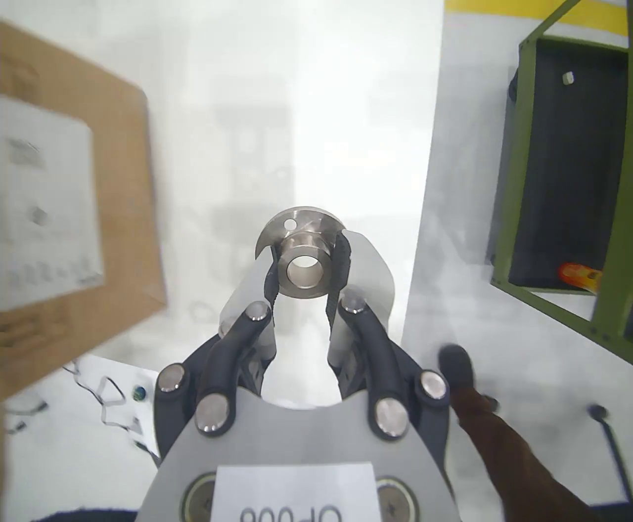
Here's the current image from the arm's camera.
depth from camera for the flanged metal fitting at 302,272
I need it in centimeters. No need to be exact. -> Looks like 13 cm.
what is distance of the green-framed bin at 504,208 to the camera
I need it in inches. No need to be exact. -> It's roughly 24 in from the lens.
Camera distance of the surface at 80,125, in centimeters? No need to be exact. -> 18 cm or so.
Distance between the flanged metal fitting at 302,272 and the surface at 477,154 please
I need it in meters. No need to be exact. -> Estimated: 0.85 m.
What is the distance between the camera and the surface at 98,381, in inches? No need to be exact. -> Roughly 45 in from the viewpoint.
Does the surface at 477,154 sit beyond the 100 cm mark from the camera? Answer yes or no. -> No.
